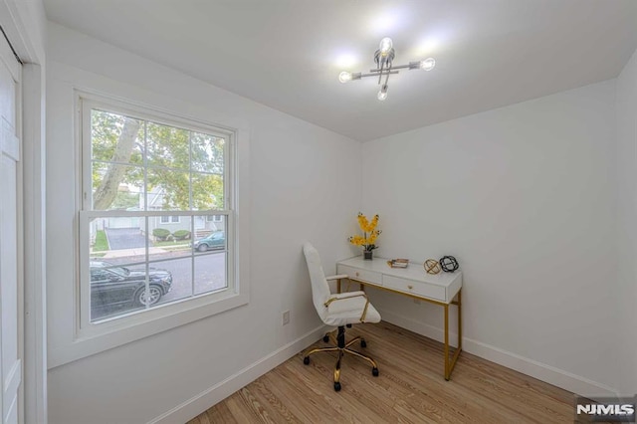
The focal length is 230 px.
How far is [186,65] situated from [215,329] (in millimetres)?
1852

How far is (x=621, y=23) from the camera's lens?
1143 mm

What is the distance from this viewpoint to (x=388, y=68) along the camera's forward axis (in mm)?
1401

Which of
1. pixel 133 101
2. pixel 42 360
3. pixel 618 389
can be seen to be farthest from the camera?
pixel 618 389

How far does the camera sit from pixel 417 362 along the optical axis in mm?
2137

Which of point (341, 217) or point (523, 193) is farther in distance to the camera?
point (341, 217)

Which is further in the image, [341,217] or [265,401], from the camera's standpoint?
[341,217]

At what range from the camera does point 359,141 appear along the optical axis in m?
3.13

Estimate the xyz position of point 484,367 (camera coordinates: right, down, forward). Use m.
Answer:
(1.48, 1.39, 2.06)

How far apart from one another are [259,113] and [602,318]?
10.1 ft

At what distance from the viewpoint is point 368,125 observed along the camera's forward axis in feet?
8.39

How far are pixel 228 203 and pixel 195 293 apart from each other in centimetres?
72

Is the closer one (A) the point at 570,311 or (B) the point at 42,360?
(B) the point at 42,360

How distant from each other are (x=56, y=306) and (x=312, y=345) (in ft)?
6.62

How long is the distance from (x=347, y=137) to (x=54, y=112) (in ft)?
8.22

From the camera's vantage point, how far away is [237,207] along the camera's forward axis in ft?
6.18

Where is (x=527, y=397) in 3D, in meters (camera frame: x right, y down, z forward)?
(1.56, 1.39, 1.73)

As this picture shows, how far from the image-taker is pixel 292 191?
89.7 inches

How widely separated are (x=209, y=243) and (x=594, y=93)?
122 inches

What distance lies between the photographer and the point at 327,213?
267cm

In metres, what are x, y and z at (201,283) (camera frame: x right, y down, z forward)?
(-0.89, 0.54, 1.75)

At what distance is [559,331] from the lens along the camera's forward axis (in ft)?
6.07

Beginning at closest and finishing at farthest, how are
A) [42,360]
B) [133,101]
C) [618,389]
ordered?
[42,360] → [133,101] → [618,389]
